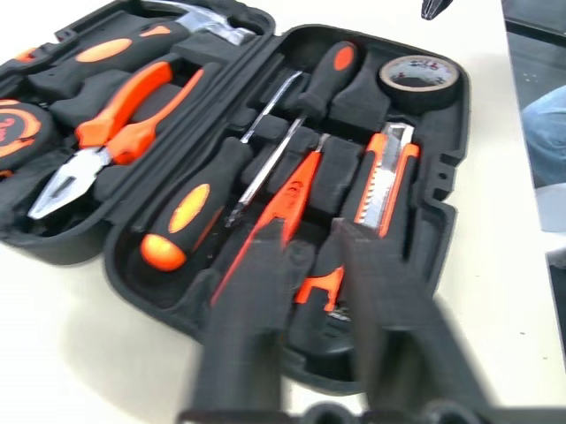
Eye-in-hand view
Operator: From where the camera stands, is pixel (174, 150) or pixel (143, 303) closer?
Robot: pixel (143, 303)
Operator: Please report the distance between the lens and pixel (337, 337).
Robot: about 15.0cm
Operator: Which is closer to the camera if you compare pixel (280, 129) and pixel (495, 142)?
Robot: pixel (280, 129)
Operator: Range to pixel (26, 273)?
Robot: about 17.3cm
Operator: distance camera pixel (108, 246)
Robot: about 15.1cm
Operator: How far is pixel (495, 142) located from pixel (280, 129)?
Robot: about 15.8cm
